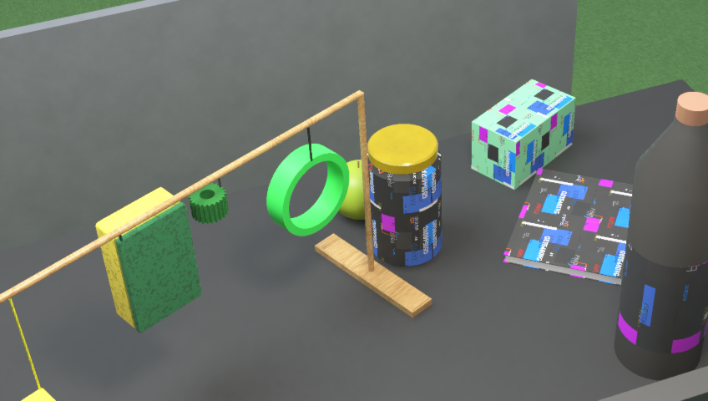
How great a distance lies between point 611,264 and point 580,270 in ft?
0.12

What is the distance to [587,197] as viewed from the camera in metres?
1.40

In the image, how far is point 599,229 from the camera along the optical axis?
1351 millimetres

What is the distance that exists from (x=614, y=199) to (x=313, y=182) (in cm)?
37.0

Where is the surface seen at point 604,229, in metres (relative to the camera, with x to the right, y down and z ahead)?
(0.290, 0.033, 1.351)

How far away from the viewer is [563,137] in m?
1.47

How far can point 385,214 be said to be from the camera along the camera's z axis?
4.231 ft

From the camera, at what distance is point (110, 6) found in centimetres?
333.0

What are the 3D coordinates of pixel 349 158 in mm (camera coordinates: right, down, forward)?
(-7, -69, 1909)

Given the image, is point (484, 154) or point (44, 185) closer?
point (484, 154)

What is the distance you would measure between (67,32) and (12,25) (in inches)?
69.79

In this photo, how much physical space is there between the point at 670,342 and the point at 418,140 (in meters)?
0.34

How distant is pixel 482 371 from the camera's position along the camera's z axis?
1.21 meters

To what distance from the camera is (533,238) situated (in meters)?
1.34

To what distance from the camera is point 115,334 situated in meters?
1.28

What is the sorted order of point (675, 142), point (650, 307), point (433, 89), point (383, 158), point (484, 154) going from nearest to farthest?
point (675, 142) → point (650, 307) → point (383, 158) → point (484, 154) → point (433, 89)

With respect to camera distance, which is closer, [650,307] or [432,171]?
[650,307]
